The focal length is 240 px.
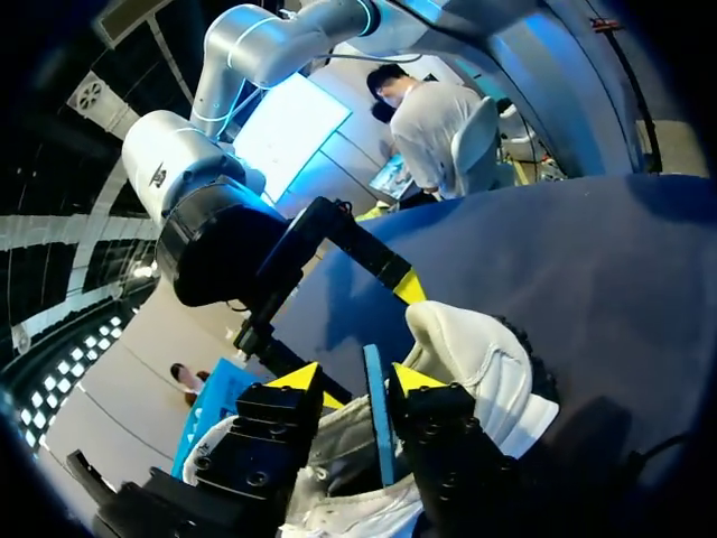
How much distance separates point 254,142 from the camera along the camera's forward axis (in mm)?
1566

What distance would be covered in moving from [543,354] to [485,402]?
4.06 inches

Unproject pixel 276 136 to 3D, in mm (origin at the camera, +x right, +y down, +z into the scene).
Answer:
(-630, -1077, 1551)

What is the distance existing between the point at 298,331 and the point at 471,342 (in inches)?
24.12

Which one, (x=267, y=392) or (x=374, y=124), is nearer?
(x=267, y=392)

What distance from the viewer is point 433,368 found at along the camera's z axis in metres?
0.131

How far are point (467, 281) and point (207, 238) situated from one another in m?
0.262

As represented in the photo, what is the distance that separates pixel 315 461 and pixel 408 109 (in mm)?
911

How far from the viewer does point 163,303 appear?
2025 millimetres

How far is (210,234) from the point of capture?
0.295 ft

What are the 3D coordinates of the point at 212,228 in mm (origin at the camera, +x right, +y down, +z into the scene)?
(-64, -20, 90)

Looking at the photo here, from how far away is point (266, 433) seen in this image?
0.207 feet

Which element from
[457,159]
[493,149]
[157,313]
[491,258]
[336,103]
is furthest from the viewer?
[157,313]

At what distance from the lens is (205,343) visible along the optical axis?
220.2 cm

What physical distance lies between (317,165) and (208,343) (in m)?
2.206

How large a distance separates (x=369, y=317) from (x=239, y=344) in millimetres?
254

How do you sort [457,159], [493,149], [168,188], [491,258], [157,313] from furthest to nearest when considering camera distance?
1. [157,313]
2. [493,149]
3. [457,159]
4. [491,258]
5. [168,188]

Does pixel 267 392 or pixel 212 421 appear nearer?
pixel 267 392

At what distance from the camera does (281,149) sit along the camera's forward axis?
1.620m

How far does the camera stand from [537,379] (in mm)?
126

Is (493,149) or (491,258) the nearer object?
(491,258)

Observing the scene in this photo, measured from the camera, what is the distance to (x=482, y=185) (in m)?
0.843

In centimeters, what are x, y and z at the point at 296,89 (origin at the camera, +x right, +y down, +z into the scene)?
(-45.3, -138.7, 133.6)
